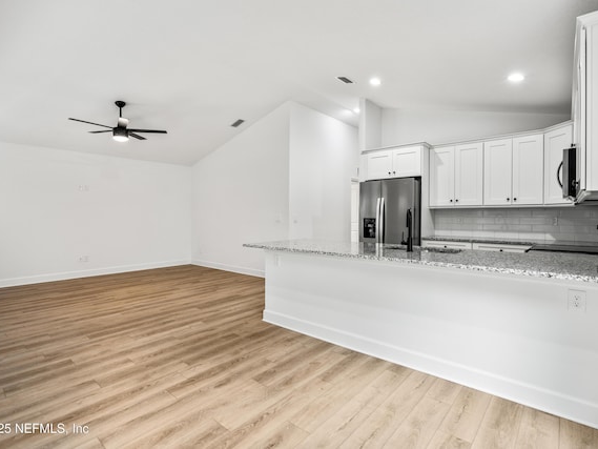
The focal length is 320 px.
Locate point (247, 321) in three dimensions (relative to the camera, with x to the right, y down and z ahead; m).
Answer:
(-0.58, 1.09, 3.64)

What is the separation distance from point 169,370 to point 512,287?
2.54 m

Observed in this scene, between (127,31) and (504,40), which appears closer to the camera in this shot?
(504,40)

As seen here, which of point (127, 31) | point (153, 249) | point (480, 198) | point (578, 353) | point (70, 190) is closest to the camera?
point (578, 353)

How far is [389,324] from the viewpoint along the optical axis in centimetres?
262

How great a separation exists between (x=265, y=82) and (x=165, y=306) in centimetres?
350

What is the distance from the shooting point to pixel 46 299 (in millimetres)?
4687

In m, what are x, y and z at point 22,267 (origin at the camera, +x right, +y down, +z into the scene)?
(-4.69, 0.73, 5.59)

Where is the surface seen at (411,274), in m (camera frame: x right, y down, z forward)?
(0.89, 0.40, 2.49)

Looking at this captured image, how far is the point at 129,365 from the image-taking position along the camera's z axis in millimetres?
2618

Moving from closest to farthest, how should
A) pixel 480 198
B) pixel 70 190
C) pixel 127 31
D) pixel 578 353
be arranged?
pixel 578 353, pixel 127 31, pixel 480 198, pixel 70 190

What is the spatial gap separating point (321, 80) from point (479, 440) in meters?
4.28

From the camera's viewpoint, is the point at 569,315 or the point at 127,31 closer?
the point at 569,315

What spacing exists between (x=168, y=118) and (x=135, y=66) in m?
1.56

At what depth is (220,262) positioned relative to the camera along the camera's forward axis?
23.2 feet

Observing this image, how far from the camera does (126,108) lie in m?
4.95

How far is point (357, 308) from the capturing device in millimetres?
2817

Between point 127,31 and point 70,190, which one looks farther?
point 70,190

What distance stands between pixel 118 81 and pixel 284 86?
227cm

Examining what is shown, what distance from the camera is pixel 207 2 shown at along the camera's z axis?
295cm

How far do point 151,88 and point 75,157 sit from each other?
2.75 m

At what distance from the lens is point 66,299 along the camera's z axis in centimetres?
469

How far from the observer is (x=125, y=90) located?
443 centimetres
